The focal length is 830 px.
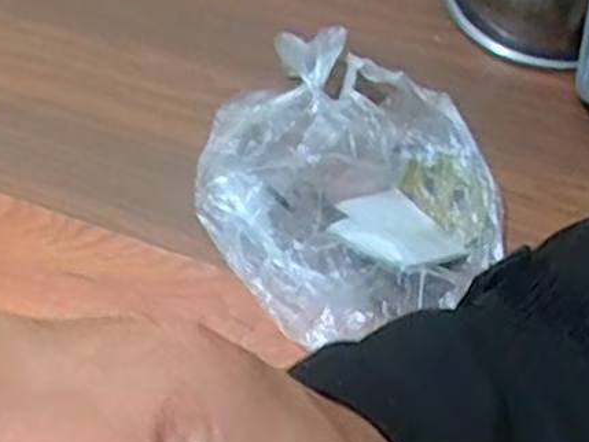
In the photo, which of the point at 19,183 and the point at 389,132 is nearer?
the point at 389,132

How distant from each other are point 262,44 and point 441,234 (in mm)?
263

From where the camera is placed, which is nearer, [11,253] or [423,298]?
[423,298]

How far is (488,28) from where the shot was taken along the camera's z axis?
0.77 meters

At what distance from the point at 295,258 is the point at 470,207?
0.486 ft

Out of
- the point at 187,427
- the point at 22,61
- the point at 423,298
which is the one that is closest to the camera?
the point at 187,427

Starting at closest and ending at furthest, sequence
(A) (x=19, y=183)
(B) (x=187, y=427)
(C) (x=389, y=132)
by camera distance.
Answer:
(B) (x=187, y=427), (C) (x=389, y=132), (A) (x=19, y=183)

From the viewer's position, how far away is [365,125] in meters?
0.67

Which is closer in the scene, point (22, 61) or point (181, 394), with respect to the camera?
point (181, 394)

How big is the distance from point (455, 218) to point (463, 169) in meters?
0.04

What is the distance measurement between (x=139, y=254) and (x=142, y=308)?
48 millimetres

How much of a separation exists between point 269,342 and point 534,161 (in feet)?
0.88

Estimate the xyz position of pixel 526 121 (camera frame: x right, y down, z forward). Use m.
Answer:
(0.201, -0.086, 0.727)

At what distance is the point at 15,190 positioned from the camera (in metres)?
0.76

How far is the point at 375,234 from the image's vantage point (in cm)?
64.6

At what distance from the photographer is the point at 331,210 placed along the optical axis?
680 millimetres

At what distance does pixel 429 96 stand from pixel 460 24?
0.12m

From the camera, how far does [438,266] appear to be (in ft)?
2.03

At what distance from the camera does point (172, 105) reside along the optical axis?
79.3cm

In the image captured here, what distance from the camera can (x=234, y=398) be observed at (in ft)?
0.41

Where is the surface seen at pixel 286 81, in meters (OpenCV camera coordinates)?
(-0.007, -0.127, 0.773)

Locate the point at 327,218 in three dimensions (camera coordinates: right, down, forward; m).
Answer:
(0.027, -0.001, 0.682)

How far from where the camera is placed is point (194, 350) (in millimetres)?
130
